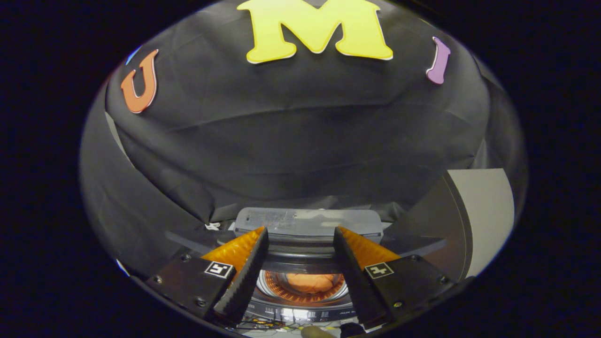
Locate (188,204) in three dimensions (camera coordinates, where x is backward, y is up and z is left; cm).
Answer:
(-68.3, -23.3, 70.2)

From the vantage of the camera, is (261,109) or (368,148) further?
(368,148)

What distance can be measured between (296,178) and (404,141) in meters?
0.45

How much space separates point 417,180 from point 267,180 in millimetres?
737

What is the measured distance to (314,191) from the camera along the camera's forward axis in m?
0.65

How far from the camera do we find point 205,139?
417 mm

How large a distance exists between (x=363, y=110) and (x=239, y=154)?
0.43 metres

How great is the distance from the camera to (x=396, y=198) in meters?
0.73

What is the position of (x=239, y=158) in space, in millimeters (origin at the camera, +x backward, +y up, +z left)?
(-494, 49, 229)

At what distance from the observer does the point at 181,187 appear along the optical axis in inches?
23.65

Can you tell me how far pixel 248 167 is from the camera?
1.737ft

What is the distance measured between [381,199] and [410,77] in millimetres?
688

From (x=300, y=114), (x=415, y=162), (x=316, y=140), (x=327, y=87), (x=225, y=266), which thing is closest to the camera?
(x=225, y=266)

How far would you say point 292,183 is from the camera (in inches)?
23.75

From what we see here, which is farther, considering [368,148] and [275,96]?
[368,148]

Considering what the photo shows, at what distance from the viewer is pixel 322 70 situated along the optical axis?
284 mm

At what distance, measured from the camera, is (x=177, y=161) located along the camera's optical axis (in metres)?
0.47
